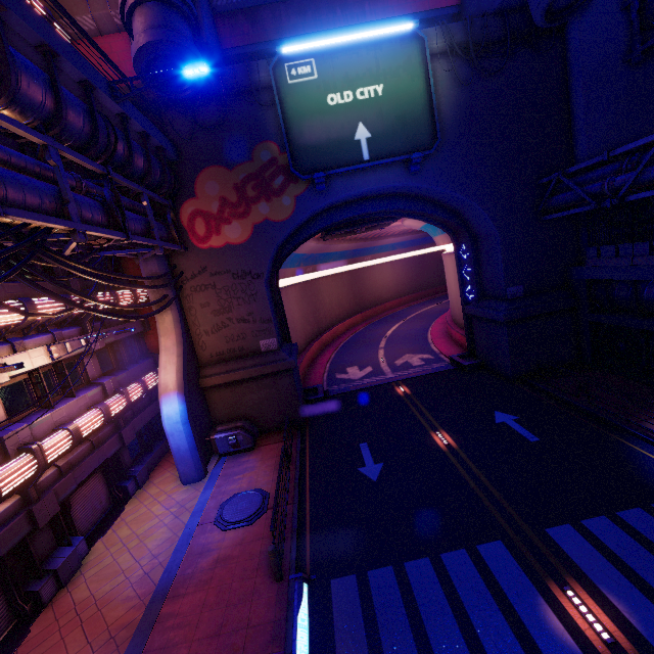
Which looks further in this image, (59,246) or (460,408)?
(460,408)

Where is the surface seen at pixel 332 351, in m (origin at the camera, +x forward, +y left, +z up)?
(34.34, -0.59, -2.52)

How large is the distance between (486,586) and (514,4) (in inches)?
933

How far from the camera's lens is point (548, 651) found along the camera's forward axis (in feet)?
22.1

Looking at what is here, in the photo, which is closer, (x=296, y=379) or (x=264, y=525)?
(x=264, y=525)

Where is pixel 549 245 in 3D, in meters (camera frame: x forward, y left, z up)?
(18.41, -12.51, 4.57)

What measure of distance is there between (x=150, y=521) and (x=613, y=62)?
95.5 ft

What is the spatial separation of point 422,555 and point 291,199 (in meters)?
16.0

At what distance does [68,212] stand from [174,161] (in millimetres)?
9342

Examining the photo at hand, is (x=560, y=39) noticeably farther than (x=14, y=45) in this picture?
Yes

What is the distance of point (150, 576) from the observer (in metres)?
10.4

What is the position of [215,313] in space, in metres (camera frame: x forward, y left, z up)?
(17.88, 6.12, 0.75)

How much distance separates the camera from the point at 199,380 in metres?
17.7

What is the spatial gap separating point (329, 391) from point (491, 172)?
54.1 feet

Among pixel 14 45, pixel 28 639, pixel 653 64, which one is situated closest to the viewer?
pixel 14 45

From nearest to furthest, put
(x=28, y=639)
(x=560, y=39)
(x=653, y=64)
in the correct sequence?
(x=28, y=639) < (x=653, y=64) < (x=560, y=39)

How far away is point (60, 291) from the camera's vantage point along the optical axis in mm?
13438

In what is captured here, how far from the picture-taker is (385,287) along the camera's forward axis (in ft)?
175

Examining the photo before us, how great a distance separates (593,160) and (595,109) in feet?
14.4

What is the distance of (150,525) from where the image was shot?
1284 cm

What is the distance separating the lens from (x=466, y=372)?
2178 centimetres

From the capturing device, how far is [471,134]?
1720 centimetres

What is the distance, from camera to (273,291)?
66.9 ft
